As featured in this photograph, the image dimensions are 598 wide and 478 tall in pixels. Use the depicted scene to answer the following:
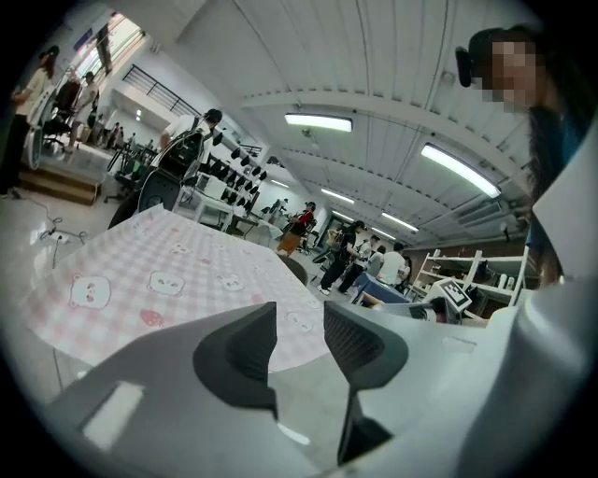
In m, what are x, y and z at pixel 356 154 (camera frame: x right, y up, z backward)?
(1.174, 1.719, -2.617)

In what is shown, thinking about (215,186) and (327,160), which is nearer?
(215,186)

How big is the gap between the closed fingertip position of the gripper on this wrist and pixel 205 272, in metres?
0.380

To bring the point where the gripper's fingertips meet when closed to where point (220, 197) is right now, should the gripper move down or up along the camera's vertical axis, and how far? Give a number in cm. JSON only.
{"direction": "up", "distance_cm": 61.4}

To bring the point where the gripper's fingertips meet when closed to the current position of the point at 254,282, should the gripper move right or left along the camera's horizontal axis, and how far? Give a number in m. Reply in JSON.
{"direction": "left", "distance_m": 0.165}

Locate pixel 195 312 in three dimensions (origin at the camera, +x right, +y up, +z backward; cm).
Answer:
(-20.9, -15.3, -22.2)

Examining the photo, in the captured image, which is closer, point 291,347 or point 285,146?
point 291,347

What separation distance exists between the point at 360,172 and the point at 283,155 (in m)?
2.458

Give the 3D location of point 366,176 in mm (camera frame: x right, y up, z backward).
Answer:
(1629, 1460, -3147)

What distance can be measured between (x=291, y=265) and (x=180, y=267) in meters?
1.004

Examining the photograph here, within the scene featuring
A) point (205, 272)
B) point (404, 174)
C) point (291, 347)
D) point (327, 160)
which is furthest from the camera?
point (327, 160)

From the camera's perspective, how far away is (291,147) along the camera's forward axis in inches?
141.89

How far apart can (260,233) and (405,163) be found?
3.584 metres

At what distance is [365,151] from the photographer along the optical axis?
2.385 meters

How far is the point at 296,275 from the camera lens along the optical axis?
117.5 cm

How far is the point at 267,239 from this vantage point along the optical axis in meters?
3.574

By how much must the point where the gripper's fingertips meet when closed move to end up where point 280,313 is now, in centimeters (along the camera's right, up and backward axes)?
(-6.4, -16.6, -25.8)

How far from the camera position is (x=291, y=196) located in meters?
5.199

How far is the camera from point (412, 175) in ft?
7.284

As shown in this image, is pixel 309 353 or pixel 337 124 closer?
pixel 309 353

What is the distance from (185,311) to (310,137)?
2926 millimetres

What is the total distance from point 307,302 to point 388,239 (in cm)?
561.8

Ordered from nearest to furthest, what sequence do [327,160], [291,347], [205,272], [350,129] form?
[291,347], [205,272], [350,129], [327,160]

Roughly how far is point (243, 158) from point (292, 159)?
5.950 feet

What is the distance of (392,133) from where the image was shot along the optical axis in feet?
5.344

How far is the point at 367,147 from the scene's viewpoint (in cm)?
226.0

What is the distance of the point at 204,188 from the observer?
5.565ft
